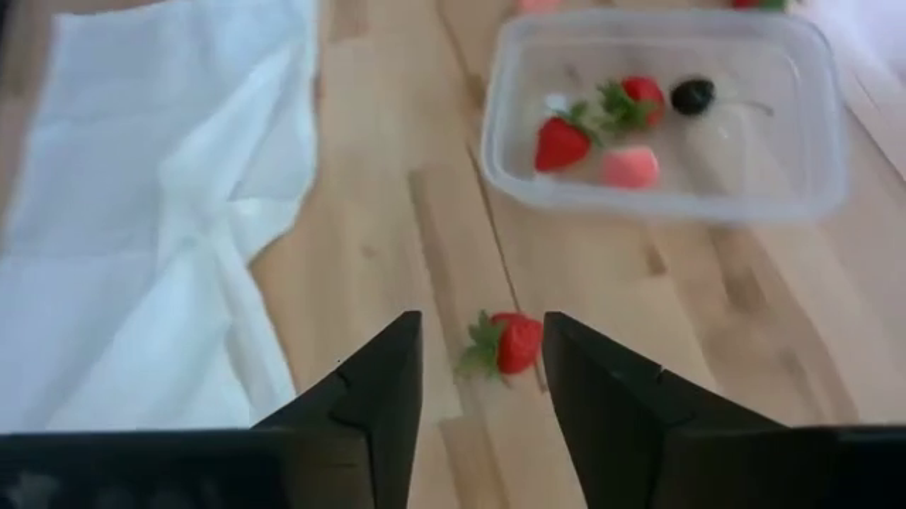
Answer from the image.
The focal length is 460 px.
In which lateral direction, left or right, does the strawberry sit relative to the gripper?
Right.
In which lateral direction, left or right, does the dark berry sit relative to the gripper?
Right.
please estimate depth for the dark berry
Around 273 mm.
